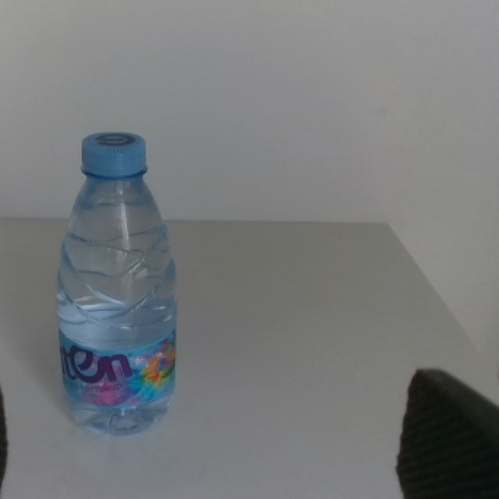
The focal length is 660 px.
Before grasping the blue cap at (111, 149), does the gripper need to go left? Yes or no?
Yes
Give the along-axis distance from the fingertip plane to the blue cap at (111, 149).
Counting only the direction the gripper points, the blue cap at (111, 149) is ahead of the jaw tips by 0.21 m.
